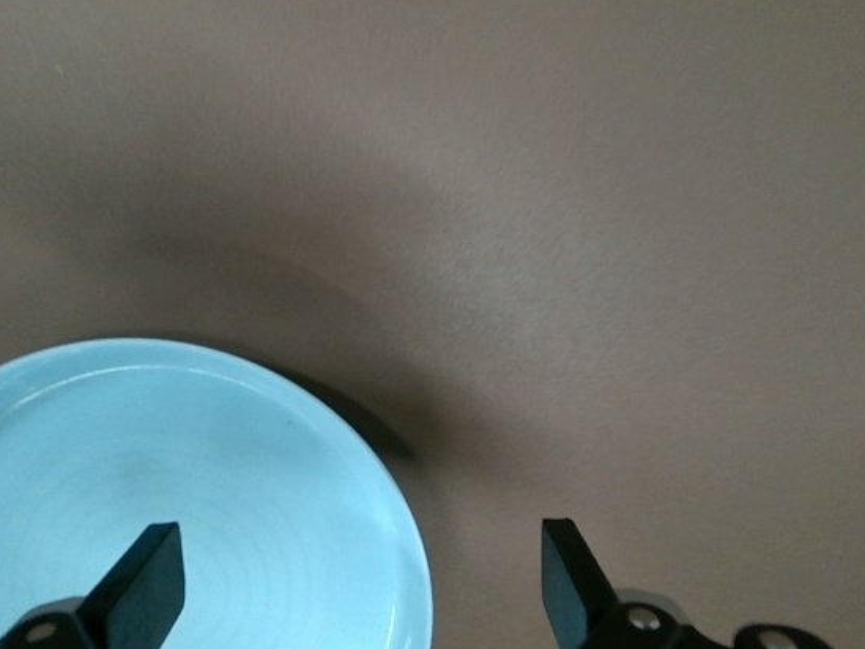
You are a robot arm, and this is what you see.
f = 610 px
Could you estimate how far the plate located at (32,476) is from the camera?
around 0.201 m
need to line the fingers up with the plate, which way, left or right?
left
